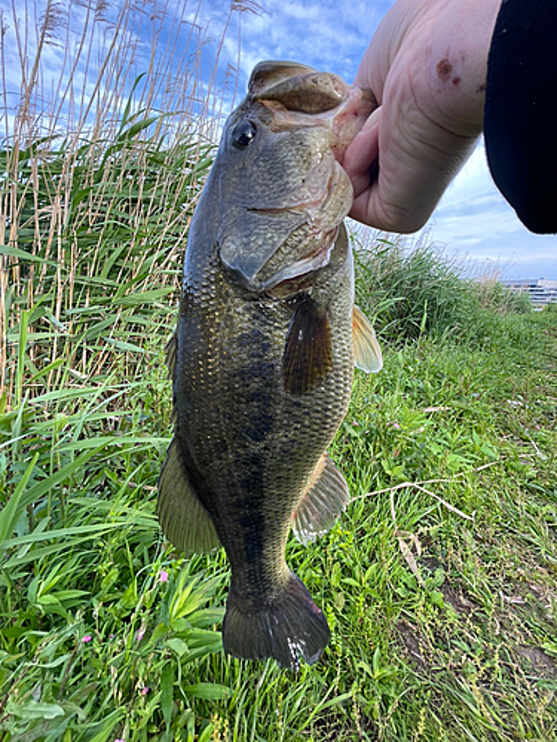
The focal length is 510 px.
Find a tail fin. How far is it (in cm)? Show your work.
Pixel: (277, 628)
Edges: (223, 629), (327, 625)
Span in the image = sqrt((327 - 223)^2 + (629 - 625)^2) = 104 px
Physical span: about 7.2 cm
Distance from the camera = focal length * physical span / span in the image = 510 * 7.2 / 104 = 35.3 cm
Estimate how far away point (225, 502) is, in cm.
34.0
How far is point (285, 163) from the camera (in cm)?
34.1
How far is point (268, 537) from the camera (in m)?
0.353
